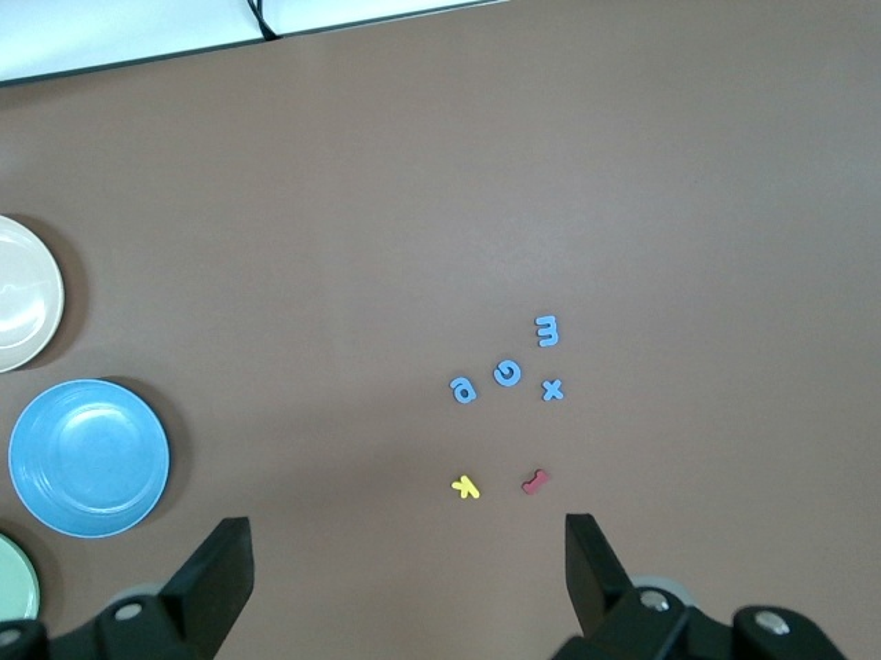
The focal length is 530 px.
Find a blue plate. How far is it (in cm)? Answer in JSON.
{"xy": [87, 446], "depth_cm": 67.0}
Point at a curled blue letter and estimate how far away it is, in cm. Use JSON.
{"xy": [505, 374], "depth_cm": 66.5}
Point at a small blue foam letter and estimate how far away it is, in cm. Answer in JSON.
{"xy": [545, 323], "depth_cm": 66.2}
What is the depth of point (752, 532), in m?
0.67
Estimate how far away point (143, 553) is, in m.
0.68
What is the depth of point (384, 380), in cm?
66.9
